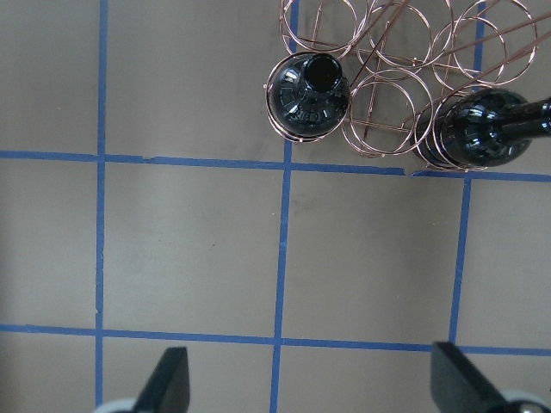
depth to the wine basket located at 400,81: 0.507 m
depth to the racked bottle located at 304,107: 0.337 m
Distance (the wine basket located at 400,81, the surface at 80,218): 0.456 m
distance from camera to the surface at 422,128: 0.446 m
